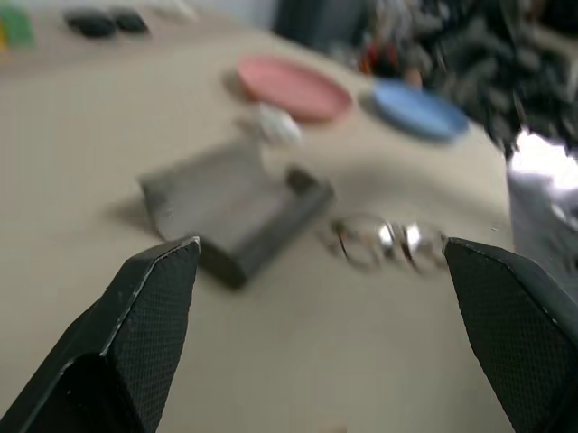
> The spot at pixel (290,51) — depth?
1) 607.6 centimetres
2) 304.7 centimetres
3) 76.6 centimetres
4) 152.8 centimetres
3
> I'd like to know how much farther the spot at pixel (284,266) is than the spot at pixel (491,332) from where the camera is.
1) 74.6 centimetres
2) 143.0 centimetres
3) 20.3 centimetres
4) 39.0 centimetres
3
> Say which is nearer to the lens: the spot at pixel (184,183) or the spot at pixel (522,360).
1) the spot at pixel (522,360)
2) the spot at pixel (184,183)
1
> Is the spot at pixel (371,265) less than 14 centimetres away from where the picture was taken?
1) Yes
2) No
2
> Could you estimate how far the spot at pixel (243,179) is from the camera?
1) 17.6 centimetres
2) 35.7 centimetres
2
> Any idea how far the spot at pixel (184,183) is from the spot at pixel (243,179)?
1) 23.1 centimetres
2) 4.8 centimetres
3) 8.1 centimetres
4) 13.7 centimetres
3
